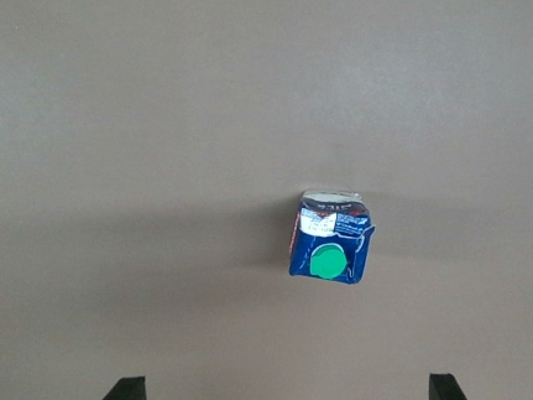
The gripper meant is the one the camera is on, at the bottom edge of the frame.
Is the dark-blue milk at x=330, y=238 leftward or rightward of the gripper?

Right.

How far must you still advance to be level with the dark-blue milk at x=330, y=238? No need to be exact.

27 centimeters.

